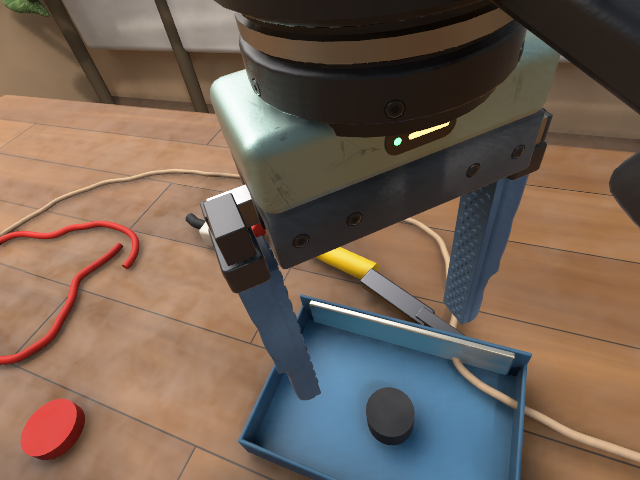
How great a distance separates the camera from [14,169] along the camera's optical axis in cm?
62.2

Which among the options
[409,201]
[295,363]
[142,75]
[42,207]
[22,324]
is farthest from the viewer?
[142,75]

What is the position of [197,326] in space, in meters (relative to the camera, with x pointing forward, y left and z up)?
(0.378, 0.117, -0.083)

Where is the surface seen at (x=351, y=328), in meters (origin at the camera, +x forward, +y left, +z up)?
(0.336, -0.027, -0.075)

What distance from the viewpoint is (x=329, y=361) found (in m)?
0.332

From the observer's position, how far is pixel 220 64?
2116 mm

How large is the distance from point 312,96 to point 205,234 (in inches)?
14.83

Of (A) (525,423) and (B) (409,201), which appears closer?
(B) (409,201)

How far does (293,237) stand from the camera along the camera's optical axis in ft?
0.326

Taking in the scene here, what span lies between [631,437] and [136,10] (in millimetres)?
2328

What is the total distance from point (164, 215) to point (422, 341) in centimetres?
35.0

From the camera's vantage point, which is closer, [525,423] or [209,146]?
[525,423]

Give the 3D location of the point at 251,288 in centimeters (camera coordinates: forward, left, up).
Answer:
(12.1, 2.1, -1.5)

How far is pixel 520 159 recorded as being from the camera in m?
0.116

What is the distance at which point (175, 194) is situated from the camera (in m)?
0.522

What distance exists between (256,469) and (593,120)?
1.908 meters

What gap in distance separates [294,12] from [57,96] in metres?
2.845

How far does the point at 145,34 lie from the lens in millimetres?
1992

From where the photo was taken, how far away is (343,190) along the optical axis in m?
0.096

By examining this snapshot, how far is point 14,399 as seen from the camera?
353 millimetres

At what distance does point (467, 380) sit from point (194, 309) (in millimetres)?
256

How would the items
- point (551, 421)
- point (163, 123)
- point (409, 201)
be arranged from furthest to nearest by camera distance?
1. point (163, 123)
2. point (551, 421)
3. point (409, 201)

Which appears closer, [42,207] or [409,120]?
[409,120]
